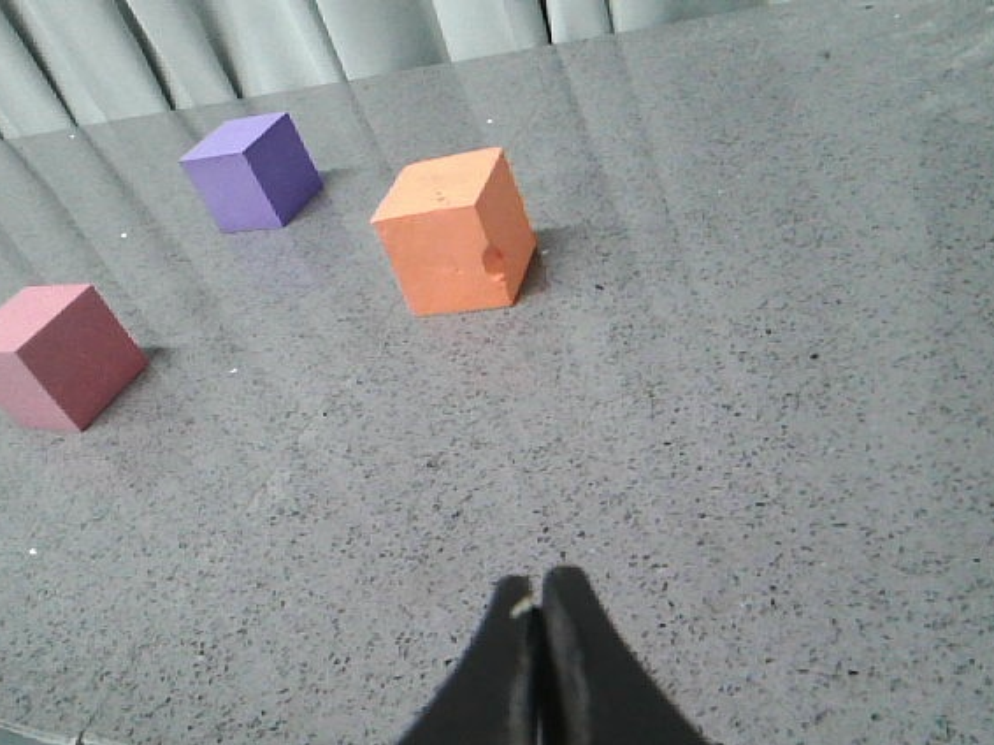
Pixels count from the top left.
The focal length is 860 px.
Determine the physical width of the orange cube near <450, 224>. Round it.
Approximately 8 cm
